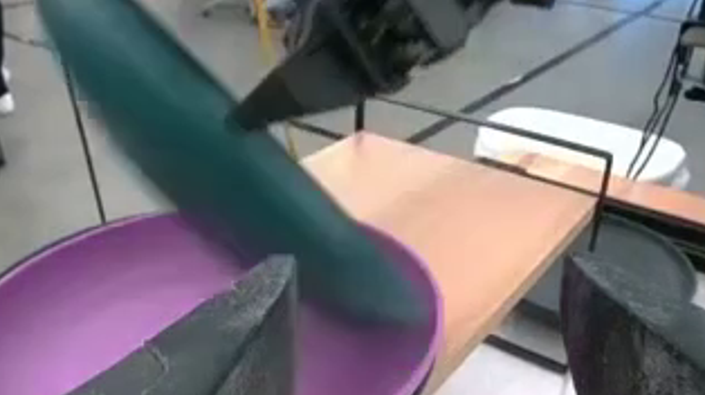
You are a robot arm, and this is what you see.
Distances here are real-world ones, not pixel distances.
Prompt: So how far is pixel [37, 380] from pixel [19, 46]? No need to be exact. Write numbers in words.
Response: four hundred thirty-one centimetres

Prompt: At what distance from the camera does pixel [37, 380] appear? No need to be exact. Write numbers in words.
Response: twenty-nine centimetres

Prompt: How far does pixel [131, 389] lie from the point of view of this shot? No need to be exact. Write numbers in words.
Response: seven centimetres

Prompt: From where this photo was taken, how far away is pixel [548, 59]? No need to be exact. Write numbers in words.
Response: four hundred thirteen centimetres

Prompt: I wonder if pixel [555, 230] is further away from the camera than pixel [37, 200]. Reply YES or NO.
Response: NO

